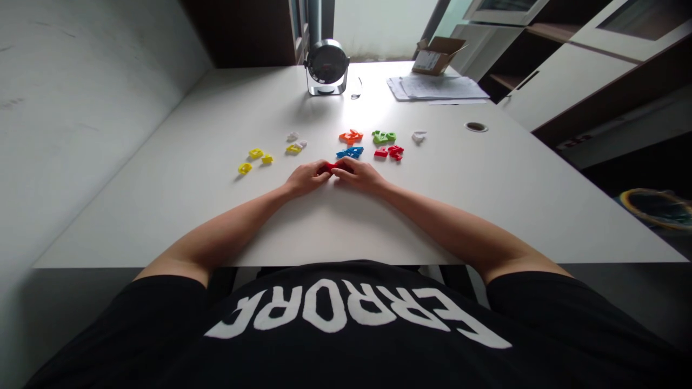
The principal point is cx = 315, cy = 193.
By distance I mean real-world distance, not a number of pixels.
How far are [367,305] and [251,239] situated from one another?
22.9cm

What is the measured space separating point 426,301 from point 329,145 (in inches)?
19.25

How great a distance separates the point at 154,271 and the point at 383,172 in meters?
0.500

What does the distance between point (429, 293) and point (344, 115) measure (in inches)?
26.33

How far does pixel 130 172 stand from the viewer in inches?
18.65

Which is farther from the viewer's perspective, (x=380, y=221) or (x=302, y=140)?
(x=302, y=140)

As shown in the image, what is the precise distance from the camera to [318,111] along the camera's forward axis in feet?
2.069

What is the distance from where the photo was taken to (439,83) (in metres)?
0.688

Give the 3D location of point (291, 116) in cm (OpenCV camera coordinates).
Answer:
(-8.8, -36.7, 60.7)

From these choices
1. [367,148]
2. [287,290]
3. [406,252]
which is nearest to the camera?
[287,290]

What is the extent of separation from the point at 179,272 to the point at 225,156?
1.310 ft

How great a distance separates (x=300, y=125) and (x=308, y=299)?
23.96 inches

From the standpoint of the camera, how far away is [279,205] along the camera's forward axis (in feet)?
1.181

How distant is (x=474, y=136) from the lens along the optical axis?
50.6cm

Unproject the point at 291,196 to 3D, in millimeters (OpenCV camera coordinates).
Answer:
(-52, 9, 366)

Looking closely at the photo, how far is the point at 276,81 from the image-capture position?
30.26 inches

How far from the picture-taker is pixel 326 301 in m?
0.219

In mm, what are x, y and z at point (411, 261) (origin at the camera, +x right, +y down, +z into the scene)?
(172, 163, 304)

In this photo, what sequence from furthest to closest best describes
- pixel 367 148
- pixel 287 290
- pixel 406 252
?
pixel 367 148, pixel 406 252, pixel 287 290

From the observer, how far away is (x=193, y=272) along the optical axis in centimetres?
24.9

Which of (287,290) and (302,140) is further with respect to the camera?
(302,140)

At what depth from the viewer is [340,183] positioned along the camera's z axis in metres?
0.417
